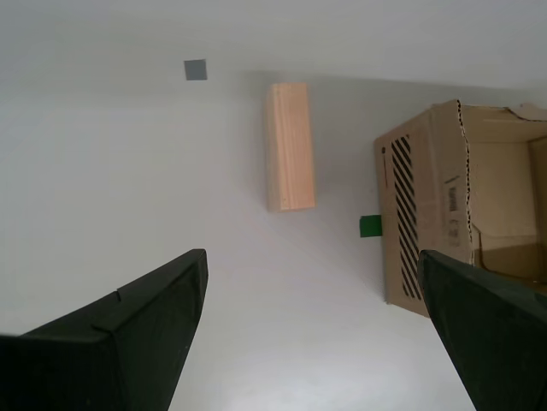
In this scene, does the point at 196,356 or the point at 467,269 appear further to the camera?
the point at 196,356

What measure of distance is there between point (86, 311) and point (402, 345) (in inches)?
16.02

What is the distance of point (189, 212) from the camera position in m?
0.358

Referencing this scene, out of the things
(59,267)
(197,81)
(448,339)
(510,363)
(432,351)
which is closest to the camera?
(510,363)

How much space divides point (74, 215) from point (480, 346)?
361mm

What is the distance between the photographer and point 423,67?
43.0 cm

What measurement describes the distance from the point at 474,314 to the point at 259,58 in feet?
1.219

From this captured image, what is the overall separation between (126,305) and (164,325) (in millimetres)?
12

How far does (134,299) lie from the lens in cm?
7.0

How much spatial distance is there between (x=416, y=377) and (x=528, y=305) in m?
0.394

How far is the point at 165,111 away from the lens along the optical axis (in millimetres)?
360

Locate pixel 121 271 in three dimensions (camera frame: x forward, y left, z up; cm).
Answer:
(34.0, 16.1, -6.3)

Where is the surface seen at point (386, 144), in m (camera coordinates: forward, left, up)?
(0.381, -0.121, 0.073)

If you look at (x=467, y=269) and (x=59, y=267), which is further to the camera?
(x=59, y=267)

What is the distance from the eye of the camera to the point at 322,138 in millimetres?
397

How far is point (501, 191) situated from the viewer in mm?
436

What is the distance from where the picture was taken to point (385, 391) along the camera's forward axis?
0.389 metres

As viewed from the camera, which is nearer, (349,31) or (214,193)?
(214,193)

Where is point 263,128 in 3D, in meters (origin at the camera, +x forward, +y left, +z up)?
(0.376, 0.018, 0.089)

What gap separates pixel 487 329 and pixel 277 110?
11.08 inches

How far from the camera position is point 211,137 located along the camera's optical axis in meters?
0.369

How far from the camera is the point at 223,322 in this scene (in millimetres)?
358

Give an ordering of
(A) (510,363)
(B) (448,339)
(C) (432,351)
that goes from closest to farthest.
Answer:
(A) (510,363), (B) (448,339), (C) (432,351)
